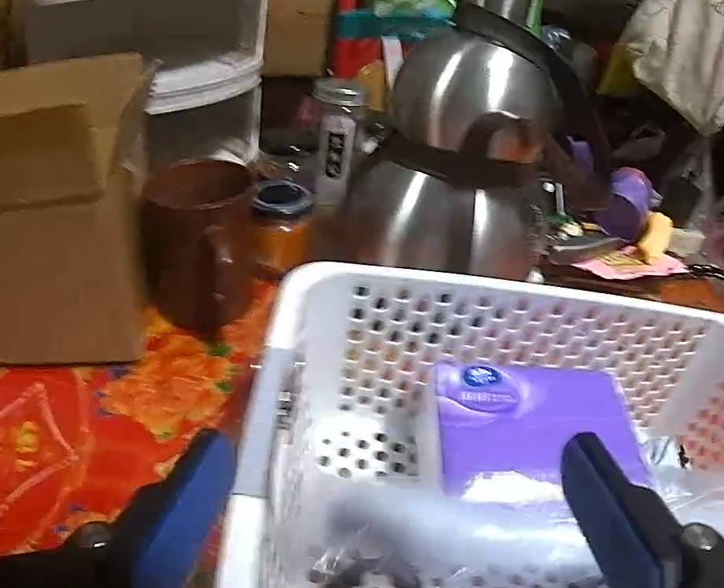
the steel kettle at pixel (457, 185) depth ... 31.5 centimeters.
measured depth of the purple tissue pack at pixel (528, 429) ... 23.0 centimeters.
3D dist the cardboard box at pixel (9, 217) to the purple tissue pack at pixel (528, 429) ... 32.0 centimeters.
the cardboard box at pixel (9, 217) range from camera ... 23.2 centimeters.
